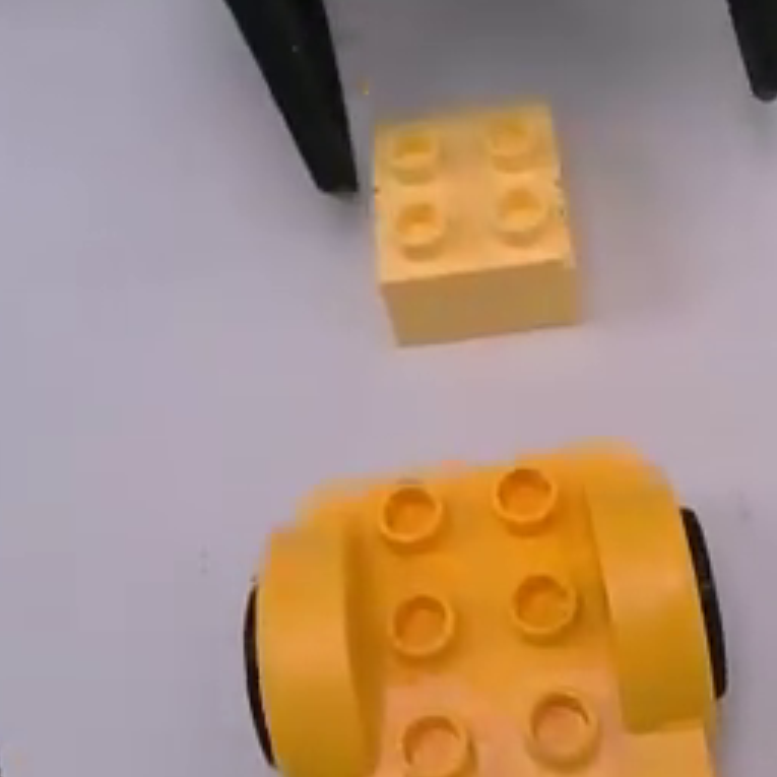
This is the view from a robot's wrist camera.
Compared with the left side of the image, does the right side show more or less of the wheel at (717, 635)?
more

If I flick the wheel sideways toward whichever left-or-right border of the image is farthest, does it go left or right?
left

